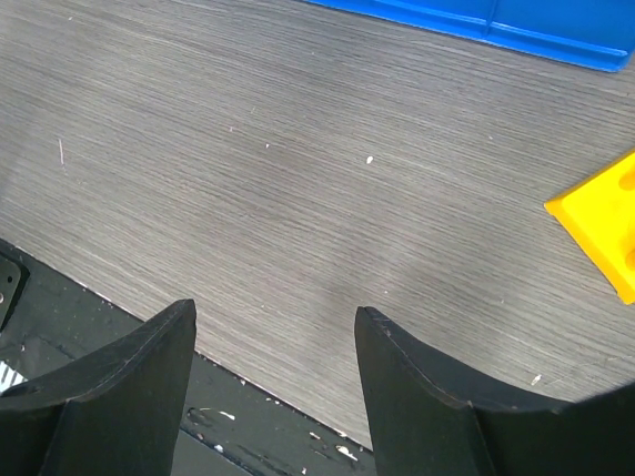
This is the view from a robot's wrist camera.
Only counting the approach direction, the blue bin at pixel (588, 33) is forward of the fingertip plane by 18.7 centimeters.
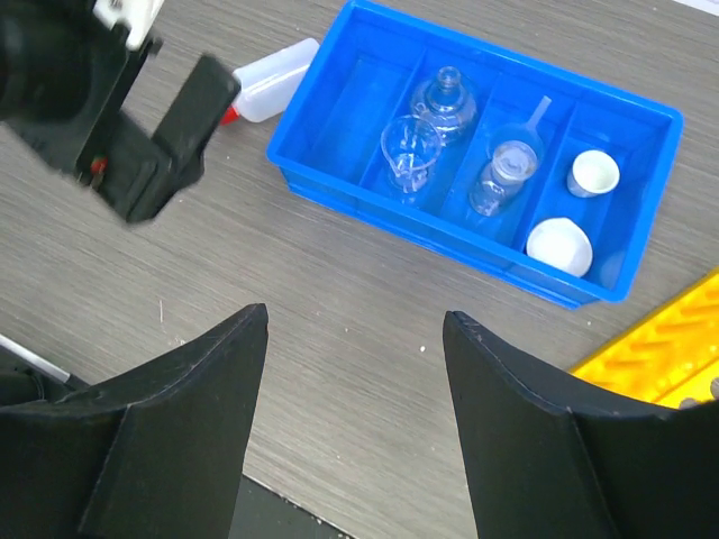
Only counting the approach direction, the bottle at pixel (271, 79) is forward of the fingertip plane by 37.6 centimeters.
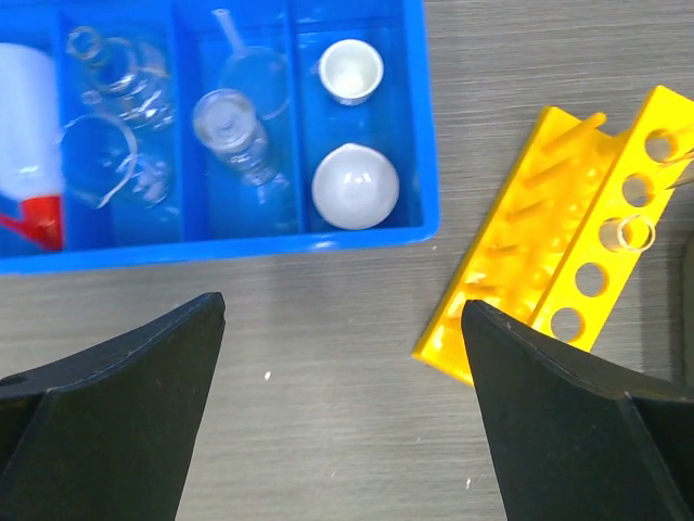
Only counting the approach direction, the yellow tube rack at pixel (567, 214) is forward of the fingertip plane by 15.1 centimeters.
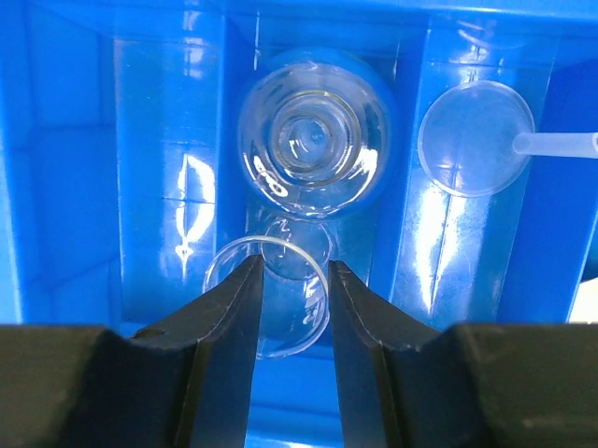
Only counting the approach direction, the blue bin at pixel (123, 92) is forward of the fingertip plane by 11.3 centimeters.
